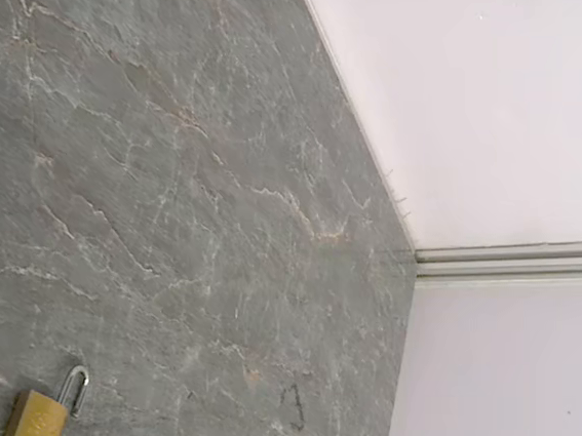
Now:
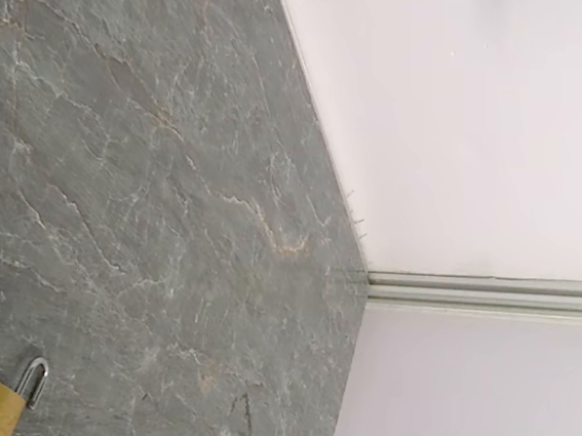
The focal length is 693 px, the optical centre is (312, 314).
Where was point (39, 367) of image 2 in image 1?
[79, 375]
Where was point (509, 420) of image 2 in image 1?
[573, 389]
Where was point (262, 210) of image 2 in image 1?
[296, 199]
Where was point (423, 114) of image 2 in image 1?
[456, 83]
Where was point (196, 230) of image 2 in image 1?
[229, 225]
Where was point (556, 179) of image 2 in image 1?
out of view
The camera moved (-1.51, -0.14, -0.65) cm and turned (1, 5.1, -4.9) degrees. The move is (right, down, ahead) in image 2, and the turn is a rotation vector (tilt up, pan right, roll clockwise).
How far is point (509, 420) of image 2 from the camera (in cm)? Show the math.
In image 1: (573, 389)
Lens distortion: small, but non-square pixels can throw off triangulation
Depth ≈ 82.6 cm
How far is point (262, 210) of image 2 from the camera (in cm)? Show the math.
In image 1: (296, 199)
Lens distortion: small, but non-square pixels can throw off triangulation
Depth ≈ 59.0 cm
